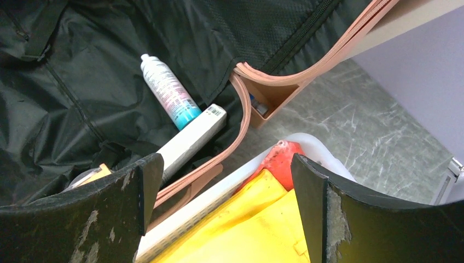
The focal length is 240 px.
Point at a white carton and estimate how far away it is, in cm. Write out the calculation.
Location: (192, 139)
Opposite edges: (178, 132), (197, 152)
Apparent size = sqrt((197 - 178)^2 + (152 - 132)^2) = 28 px
Actual size: about 3.7 cm
Distance from the camera = focal length * actual size / apparent size = 240 * 3.7 / 28 = 31.7 cm
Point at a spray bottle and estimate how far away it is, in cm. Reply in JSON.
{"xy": [167, 93], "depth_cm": 36.2}
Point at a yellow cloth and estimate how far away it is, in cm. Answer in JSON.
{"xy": [263, 219], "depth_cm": 27.3}
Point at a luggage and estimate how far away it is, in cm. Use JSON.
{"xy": [82, 71], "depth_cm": 37.2}
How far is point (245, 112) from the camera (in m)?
0.307
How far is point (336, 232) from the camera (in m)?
0.083
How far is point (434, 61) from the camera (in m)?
0.448
